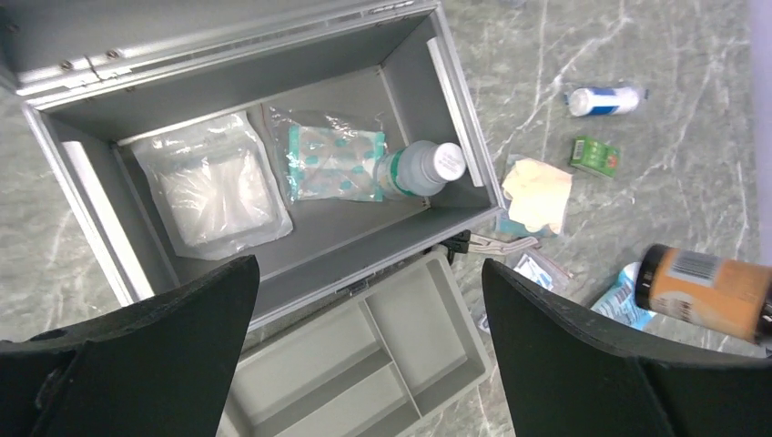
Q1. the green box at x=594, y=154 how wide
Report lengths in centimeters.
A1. 3.5cm

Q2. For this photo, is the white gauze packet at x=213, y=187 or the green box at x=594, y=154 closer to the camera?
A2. The white gauze packet is the nearer one.

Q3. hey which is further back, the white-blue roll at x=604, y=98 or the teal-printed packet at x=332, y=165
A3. The white-blue roll is further away.

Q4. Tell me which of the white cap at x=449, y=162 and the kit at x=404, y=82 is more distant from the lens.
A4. The kit, it's more distant.

